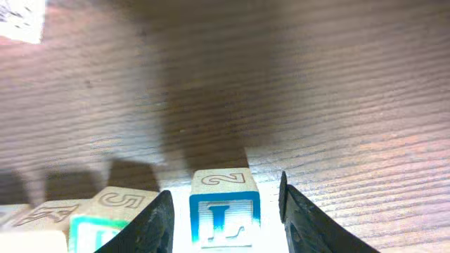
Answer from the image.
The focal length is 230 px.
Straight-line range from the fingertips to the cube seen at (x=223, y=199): 0.5 centimetres.
